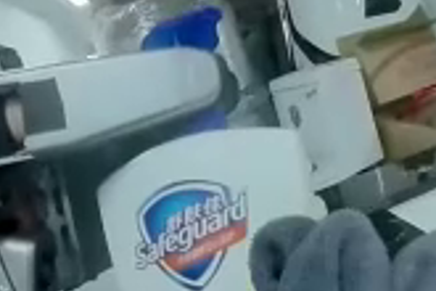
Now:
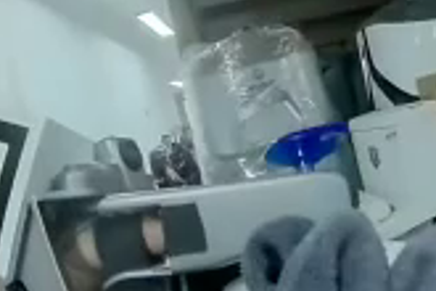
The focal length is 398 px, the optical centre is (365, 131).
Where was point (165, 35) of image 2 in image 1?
[79, 4]
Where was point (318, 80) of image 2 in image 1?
[238, 42]
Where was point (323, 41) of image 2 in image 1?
[244, 4]
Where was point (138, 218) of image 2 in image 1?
[0, 101]
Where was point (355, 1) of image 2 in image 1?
out of view
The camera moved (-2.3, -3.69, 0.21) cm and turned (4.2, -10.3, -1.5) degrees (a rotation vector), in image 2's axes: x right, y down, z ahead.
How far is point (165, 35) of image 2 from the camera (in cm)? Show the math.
In image 1: (79, 4)
Lens distortion: too large to triangulate
Depth ~ 487.8 cm
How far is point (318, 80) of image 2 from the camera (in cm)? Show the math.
In image 1: (238, 42)
Lens distortion: too large to triangulate
Depth ~ 151.4 cm
